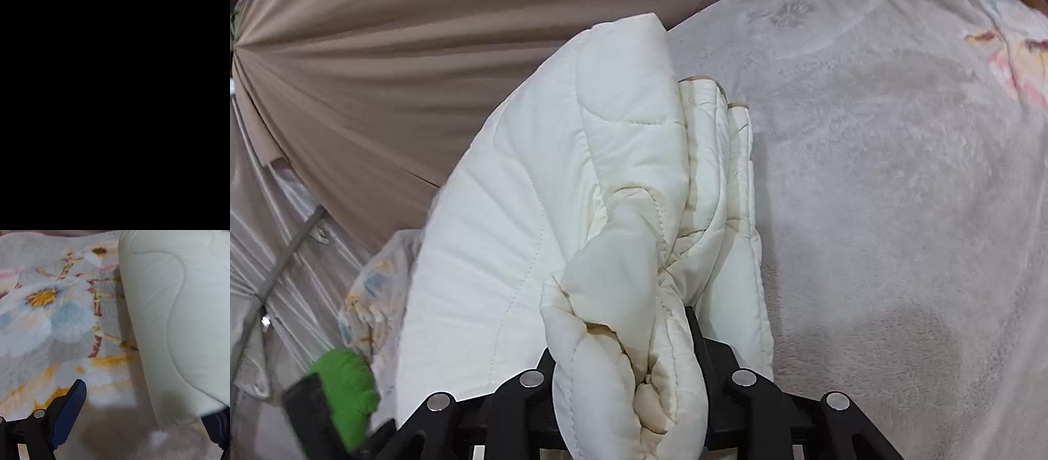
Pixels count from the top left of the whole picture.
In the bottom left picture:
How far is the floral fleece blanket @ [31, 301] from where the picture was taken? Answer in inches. Approximately 10.1 inches
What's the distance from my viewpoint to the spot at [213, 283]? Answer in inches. Approximately 3.5 inches
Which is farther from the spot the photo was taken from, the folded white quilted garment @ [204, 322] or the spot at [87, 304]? The spot at [87, 304]
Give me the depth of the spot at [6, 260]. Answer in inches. Approximately 13.5 inches
